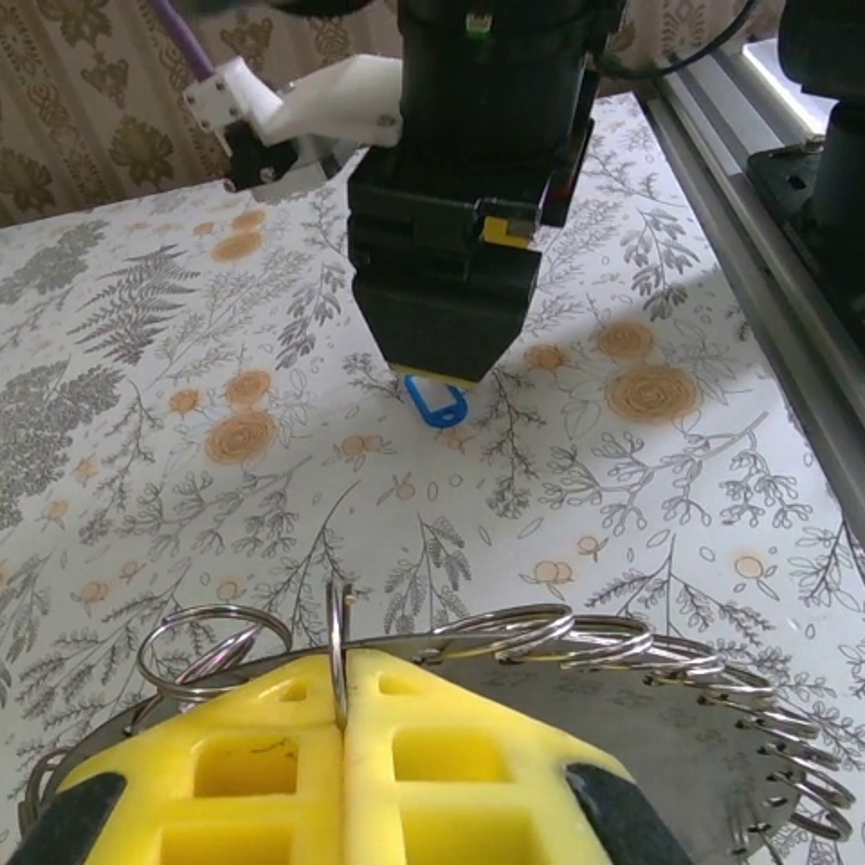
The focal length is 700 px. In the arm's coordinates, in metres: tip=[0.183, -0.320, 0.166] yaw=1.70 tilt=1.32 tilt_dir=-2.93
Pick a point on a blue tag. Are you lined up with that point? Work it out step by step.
Blue tag: pixel (435, 400)
Going straight down, the gripper lands: below the image
Offset right in the image ≈ 0.008 m
Offset up in the image ≈ 0.227 m
Image right, in the arm's axes = (cos(yaw), sin(yaw)) = (cos(1.70), sin(1.70)) = (-0.129, 0.992)
Image up, in the arm's axes = (-sin(yaw), cos(yaw)) = (-0.992, -0.129)
Move = offset right * image right + offset up * image up = 0.008 * (-0.129, 0.992) + 0.227 * (-0.992, -0.129) = (-0.226, -0.021) m
Target = tip + move = (0.183, -0.320) + (-0.226, -0.021) = (-0.043, -0.341) m
Length of the move = sqrt((-0.226)^2 + (-0.021)^2) = 0.227 m
Lined up (within 0.02 m)? 0.227 >= 0.02, so no
